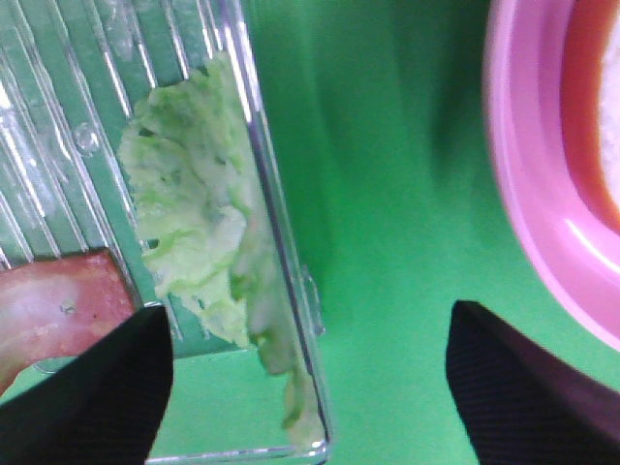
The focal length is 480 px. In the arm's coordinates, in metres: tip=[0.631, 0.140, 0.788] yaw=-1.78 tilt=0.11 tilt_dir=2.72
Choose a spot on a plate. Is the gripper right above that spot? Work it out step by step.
Plate: at (573, 251)
Where the gripper would land: (309, 230)
Error right in the picture: about 0.081 m
Error up in the picture: about 0.007 m (measured parallel to the ground, though from here the point appears below the landing spot)
Picture right, in the arm's axes = (cos(yaw), sin(yaw)) = (cos(-1.78), sin(-1.78)) = (-0.208, -0.978)
Picture up, in the arm's axes = (-sin(yaw), cos(yaw)) = (0.978, -0.208)
Move = error right * picture right + error up * picture up = 0.081 * (-0.208, -0.978) + 0.007 * (0.978, -0.208) = (-0.010, -0.081) m
Goal = tip + move = (0.631, 0.140) + (-0.010, -0.081) = (0.621, 0.059) m
Distance to move = sqrt((-0.010)^2 + (-0.081)^2) = 0.082 m
Lined up (within 0.02 m)? 0.082 >= 0.02, so no
